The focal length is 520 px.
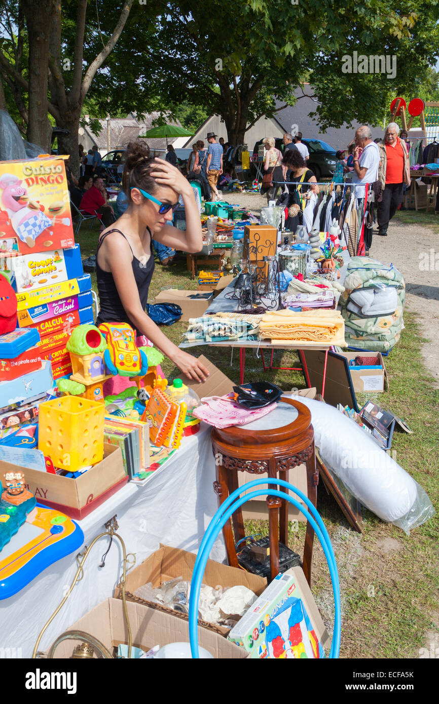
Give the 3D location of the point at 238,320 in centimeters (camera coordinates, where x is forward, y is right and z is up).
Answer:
(361, 13, 22)

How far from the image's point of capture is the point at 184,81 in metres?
21.9

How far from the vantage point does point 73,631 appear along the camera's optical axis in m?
1.59

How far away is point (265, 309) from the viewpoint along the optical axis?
12.6ft

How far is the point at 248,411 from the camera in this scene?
7.47 feet

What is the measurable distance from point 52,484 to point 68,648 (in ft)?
1.82

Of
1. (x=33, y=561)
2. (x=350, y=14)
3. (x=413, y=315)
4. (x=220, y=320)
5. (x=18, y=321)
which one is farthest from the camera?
(x=350, y=14)

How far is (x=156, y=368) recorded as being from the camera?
2.28 meters

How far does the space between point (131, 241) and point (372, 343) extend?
3.48 m

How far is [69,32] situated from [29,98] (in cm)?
1080

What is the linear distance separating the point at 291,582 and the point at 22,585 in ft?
3.22

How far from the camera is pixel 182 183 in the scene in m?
2.28

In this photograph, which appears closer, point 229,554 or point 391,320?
point 229,554

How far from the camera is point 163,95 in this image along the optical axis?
878 inches

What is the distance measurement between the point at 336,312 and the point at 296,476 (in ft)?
3.82

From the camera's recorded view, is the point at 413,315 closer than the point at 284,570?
No

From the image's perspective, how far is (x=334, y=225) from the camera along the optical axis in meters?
6.89

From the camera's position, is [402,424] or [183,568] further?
[402,424]

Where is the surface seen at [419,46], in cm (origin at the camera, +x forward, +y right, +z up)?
(2031, 785, 1201)

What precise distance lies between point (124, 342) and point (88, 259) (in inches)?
263

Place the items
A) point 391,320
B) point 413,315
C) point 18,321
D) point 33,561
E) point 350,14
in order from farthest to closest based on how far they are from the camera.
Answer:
point 350,14
point 413,315
point 391,320
point 18,321
point 33,561

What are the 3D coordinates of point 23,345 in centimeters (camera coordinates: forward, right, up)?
(193, -73, 3)

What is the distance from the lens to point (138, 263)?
2.37 meters
